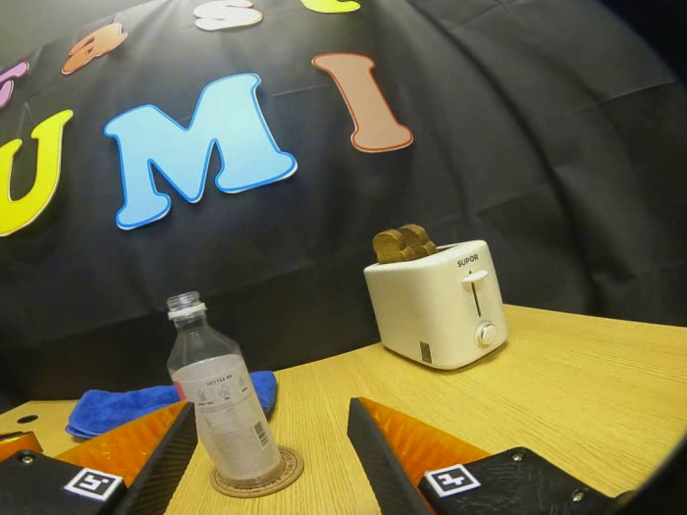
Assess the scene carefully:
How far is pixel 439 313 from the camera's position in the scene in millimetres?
356

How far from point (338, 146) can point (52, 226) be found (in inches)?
24.77

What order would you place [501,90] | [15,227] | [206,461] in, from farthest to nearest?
[501,90] → [15,227] → [206,461]

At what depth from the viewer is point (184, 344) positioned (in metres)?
0.181

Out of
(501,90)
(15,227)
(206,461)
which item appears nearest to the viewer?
(206,461)

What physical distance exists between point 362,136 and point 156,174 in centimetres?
41.5

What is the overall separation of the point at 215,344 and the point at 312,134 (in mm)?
515

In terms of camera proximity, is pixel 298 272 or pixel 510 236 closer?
pixel 298 272

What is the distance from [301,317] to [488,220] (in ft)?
1.477

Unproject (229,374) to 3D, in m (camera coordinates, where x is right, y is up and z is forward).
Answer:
(-0.071, -0.086, 0.180)

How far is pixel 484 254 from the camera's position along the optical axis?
0.368m

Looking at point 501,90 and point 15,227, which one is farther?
point 501,90

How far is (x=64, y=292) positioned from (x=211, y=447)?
1.783 feet

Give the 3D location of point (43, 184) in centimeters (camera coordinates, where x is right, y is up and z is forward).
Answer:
(-63.5, 20.0, 43.4)

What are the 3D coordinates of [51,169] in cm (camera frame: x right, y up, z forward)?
(-62.2, 24.2, 44.2)

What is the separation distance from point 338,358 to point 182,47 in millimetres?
890

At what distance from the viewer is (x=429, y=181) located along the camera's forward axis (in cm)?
61.3

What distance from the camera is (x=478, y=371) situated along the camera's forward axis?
1.108 feet

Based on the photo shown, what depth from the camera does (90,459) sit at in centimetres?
5.5

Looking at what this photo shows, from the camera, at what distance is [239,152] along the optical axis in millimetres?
539

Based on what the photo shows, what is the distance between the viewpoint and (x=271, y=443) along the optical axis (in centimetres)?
19.5

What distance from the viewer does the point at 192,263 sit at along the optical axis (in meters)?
0.508

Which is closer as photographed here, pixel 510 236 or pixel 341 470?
pixel 341 470
